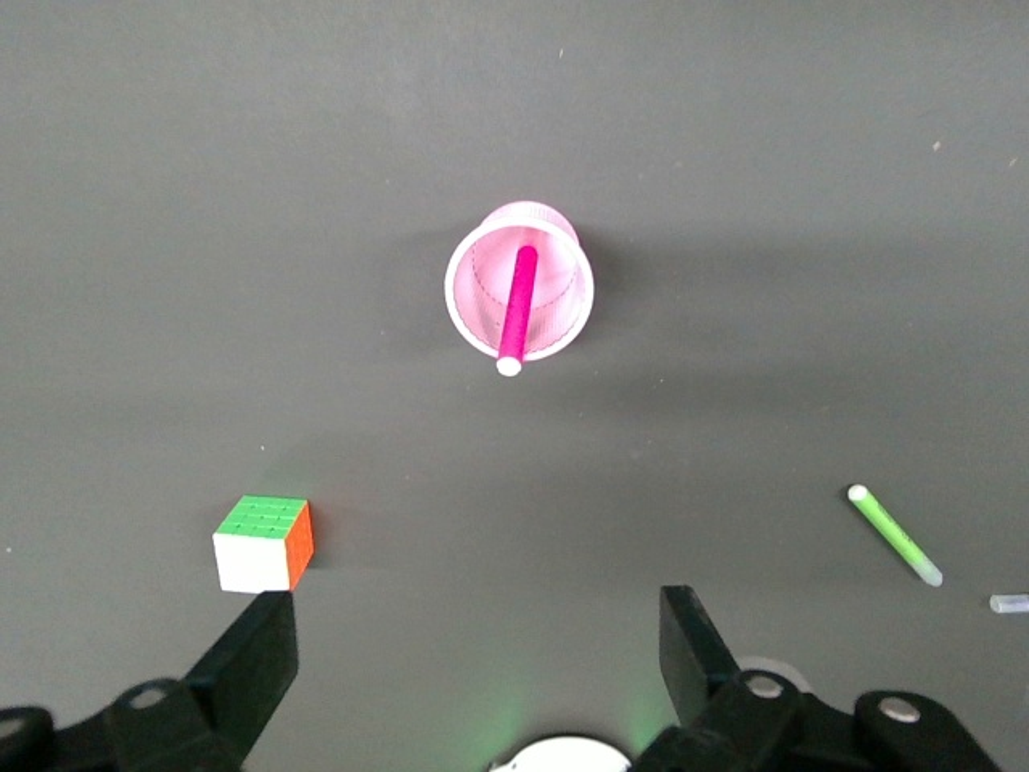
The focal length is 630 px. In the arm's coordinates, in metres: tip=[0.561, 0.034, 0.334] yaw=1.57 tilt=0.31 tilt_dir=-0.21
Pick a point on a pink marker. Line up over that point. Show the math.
Pink marker: pixel (520, 301)
Going straight down, the gripper lands at: (525, 352)
Offset right in the picture: about -0.005 m
Offset up in the picture: about 0.024 m
Picture right, in the arm's axes = (cos(yaw), sin(yaw)) = (cos(1.57), sin(1.57)) = (0.001, 1.000)
Picture up, in the arm's axes = (-sin(yaw), cos(yaw)) = (-1.000, 0.001)
Move = offset right * picture right + offset up * picture up = -0.005 * (0.001, 1.000) + 0.024 * (-1.000, 0.001) = (-0.024, -0.005) m
New position = tip + move = (0.561, 0.034) + (-0.024, -0.005) = (0.537, 0.029) m
Distance to move = sqrt((-0.024)^2 + (-0.005)^2) = 0.025 m
Lined up to begin with (within 0.02 m)? 0.025 >= 0.02, so no
